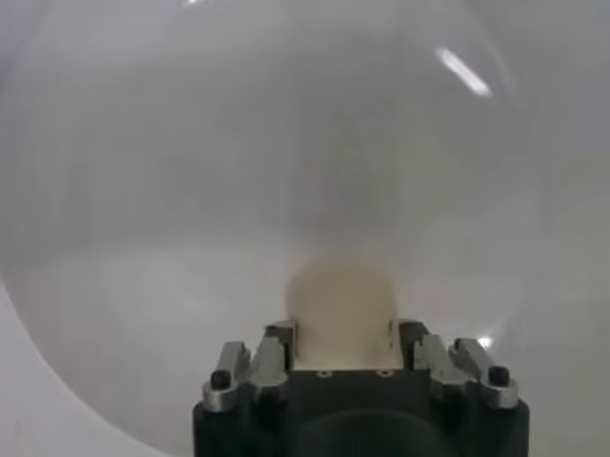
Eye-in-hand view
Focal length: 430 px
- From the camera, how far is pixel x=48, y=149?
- 25 centimeters.
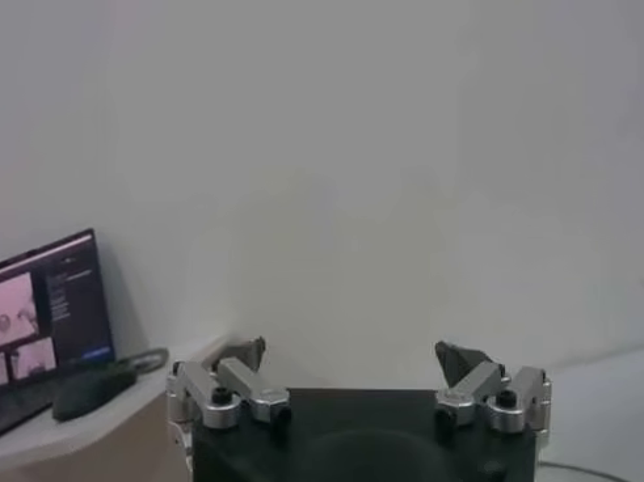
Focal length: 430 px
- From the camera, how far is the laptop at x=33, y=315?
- 84 centimeters.
